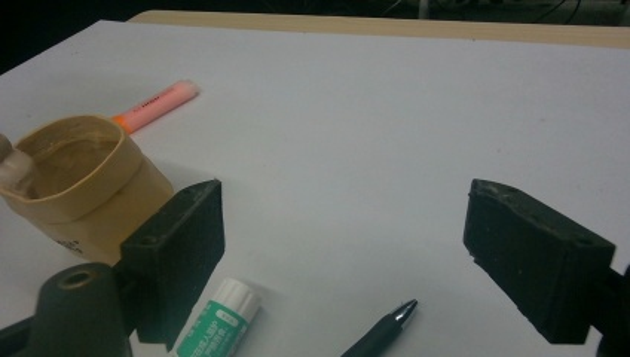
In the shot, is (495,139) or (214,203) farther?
(495,139)

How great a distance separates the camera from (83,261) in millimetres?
222

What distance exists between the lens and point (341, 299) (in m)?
0.181

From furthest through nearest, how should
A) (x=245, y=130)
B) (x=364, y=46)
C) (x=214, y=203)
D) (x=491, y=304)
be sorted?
(x=364, y=46), (x=245, y=130), (x=491, y=304), (x=214, y=203)

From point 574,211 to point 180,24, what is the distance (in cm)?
58.8

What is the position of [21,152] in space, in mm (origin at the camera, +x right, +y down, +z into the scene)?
(-165, -14, 181)

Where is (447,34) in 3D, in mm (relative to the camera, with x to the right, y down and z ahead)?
(165, -177, 397)

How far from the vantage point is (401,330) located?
16.0cm

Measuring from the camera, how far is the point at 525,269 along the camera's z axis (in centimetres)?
7.4

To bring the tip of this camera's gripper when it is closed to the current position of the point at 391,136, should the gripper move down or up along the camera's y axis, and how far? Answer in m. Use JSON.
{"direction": "up", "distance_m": 0.041}

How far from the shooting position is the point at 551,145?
23.3 centimetres

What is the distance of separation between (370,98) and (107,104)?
0.295m

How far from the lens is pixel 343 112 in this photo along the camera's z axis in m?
0.292

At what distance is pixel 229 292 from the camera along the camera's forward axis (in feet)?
0.550

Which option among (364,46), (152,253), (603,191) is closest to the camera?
(152,253)

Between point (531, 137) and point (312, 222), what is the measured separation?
17.5cm

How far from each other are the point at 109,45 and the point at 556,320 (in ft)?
1.949

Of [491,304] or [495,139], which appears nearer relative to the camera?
[491,304]

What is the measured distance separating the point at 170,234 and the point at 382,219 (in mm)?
163

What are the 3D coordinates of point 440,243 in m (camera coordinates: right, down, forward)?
(0.076, 0.040, 0.195)

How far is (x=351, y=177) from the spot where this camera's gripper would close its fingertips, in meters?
0.129

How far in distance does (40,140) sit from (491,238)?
0.819ft

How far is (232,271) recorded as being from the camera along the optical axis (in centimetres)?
20.3

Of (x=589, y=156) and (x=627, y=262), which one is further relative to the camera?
(x=589, y=156)

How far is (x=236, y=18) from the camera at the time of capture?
1.731ft

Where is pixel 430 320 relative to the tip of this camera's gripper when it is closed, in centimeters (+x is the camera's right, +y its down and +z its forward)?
(5.1, 6.8, 5.5)

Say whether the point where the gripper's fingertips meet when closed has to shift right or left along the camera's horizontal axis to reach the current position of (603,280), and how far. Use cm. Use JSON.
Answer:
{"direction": "right", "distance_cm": 4.9}
